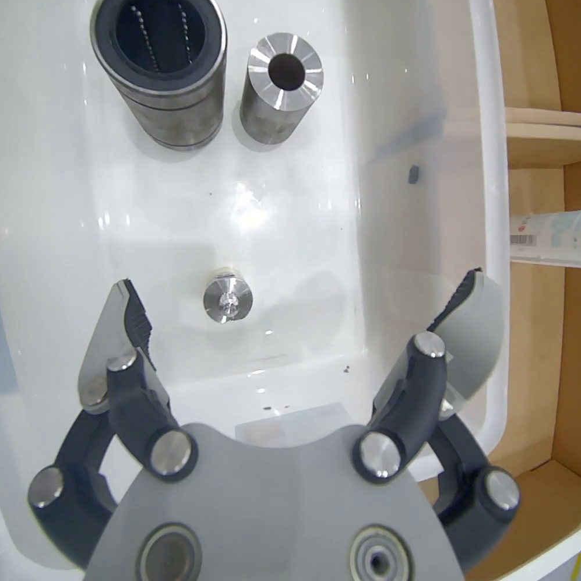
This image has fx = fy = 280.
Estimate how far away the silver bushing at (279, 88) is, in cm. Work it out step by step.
True span ≈ 3.7 cm
Edge pixels: (244, 83), (318, 95)
Span in the image = √((318 − 244)² + (95 − 83)²) = 75 px
Depth = focal length × true span / span in the image = 280 × 3.7 / 75 = 13.8 cm
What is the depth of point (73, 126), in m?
0.155
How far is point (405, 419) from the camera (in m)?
0.068
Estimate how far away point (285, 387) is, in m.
0.204
